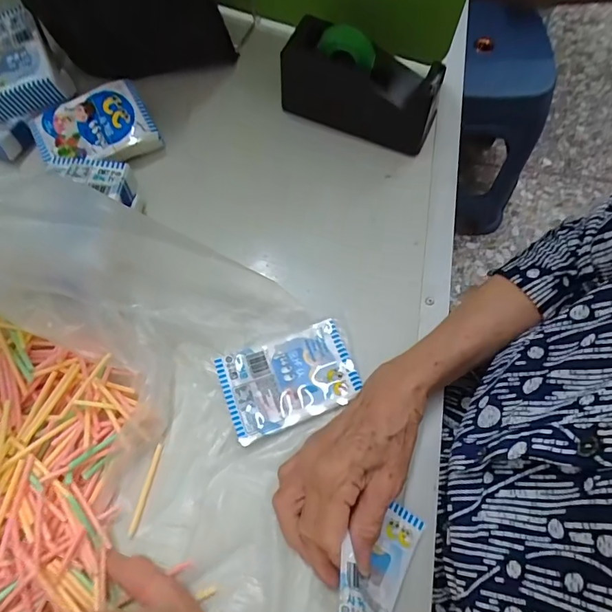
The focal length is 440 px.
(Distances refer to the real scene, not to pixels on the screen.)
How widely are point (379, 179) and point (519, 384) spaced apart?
26.0cm

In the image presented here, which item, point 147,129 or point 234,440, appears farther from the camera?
point 147,129

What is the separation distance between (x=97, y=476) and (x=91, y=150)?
290 millimetres

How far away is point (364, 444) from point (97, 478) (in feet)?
0.651

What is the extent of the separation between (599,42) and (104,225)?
5.868ft

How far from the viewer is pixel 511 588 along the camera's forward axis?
233mm

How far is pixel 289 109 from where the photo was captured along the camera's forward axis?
0.458m

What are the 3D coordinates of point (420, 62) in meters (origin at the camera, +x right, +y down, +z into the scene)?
(0.122, -0.260, 0.468)

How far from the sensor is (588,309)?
0.268 metres

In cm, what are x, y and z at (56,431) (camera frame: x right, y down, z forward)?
(-18.5, 9.3, 32.6)

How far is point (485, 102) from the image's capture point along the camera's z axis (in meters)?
0.824

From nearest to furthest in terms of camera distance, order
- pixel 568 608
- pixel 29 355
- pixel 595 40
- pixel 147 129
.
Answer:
pixel 568 608
pixel 29 355
pixel 147 129
pixel 595 40

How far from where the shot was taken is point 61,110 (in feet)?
1.372

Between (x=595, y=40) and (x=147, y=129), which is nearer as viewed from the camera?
(x=147, y=129)

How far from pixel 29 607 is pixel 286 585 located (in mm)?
170

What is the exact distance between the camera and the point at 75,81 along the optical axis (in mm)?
478

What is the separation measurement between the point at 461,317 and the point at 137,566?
11.50 inches

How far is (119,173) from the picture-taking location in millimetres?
383

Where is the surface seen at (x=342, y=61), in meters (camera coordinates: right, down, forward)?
(0.032, -0.216, 0.389)

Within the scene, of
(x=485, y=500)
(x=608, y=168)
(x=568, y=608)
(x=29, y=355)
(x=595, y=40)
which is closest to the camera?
(x=568, y=608)

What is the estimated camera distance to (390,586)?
29.6 centimetres

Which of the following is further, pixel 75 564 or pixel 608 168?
pixel 608 168

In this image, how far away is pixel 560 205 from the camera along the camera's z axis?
3.950ft
